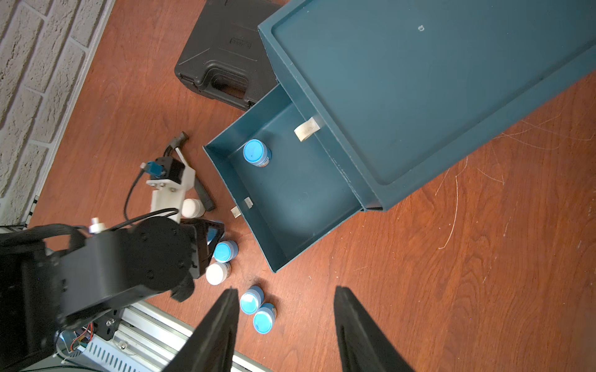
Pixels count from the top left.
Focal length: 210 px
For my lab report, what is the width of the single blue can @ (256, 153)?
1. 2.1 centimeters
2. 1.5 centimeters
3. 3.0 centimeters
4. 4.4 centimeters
4. 4.4 centimeters

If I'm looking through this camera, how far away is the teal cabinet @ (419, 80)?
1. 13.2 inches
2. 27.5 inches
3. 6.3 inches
3. 6.3 inches

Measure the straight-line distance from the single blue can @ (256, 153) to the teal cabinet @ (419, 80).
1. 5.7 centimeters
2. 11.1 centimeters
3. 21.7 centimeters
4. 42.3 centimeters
3. 21.7 centimeters

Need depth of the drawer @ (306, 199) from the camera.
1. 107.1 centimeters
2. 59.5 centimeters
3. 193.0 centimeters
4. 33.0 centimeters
4. 33.0 centimeters

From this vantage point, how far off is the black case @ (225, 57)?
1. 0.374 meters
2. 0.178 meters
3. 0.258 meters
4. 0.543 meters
1. 0.374 meters

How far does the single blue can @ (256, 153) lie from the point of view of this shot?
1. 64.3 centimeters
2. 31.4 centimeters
2. 31.4 centimeters

